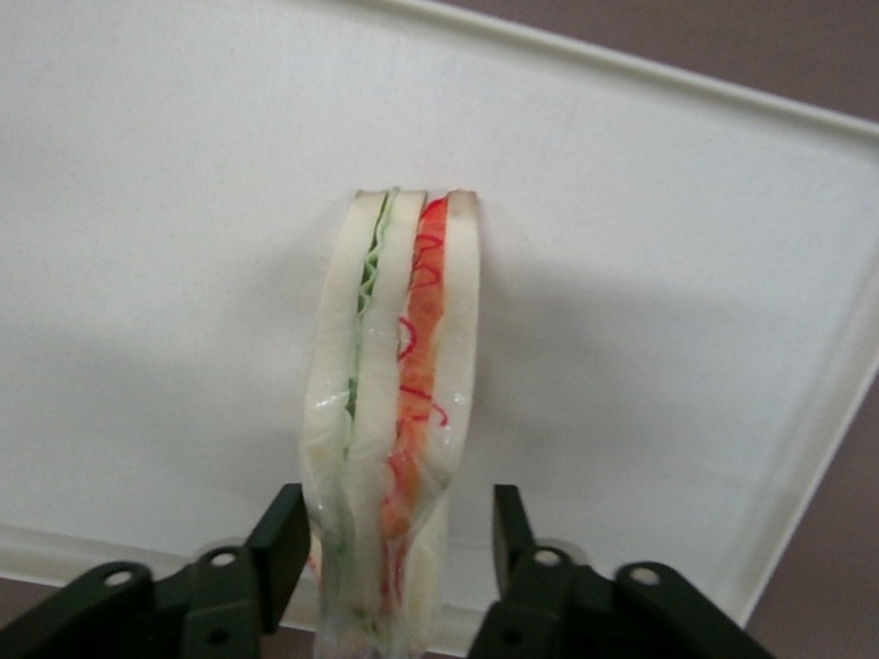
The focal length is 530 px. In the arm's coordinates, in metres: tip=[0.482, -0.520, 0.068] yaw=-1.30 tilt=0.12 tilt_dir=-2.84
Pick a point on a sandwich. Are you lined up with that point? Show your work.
Sandwich: at (400, 413)
Where the gripper would land: (403, 507)
Gap right in the picture ≈ 0.001 m
Gap up in the picture ≈ 0.036 m
Picture right, in the arm's axes = (cos(yaw), sin(yaw)) = (cos(-1.30), sin(-1.30)) = (0.267, -0.964)
Picture up, in the arm's axes = (-sin(yaw), cos(yaw)) = (0.964, 0.267)
Move = gap right × picture right + gap up × picture up = 0.001 × (0.267, -0.964) + 0.036 × (0.964, 0.267) = (0.035, 0.009) m
New position = tip + move = (0.482, -0.520) + (0.035, 0.009) = (0.517, -0.511) m
Length of the move = √(0.035² + 0.009²) = 0.036 m
Lined up (within 0.02 m)? 0.036 ≥ 0.02, so no
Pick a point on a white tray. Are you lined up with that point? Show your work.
White tray: at (658, 273)
Where the gripper would land: (403, 507)
Gap right in the picture ≈ 0.098 m
Gap up in the picture ≈ 0.060 m
Picture right, in the arm's axes = (cos(yaw), sin(yaw)) = (cos(-1.30), sin(-1.30)) = (0.267, -0.964)
Picture up, in the arm's axes = (-sin(yaw), cos(yaw)) = (0.964, 0.267)
Move = gap right × picture right + gap up × picture up = 0.098 × (0.267, -0.964) + 0.060 × (0.964, 0.267) = (0.084, -0.078) m
New position = tip + move = (0.482, -0.520) + (0.084, -0.078) = (0.566, -0.598) m
Length of the move = √(0.084² + (-0.078)²) = 0.115 m
Lined up (within 0.02 m)? 0.115 ≥ 0.02, so no
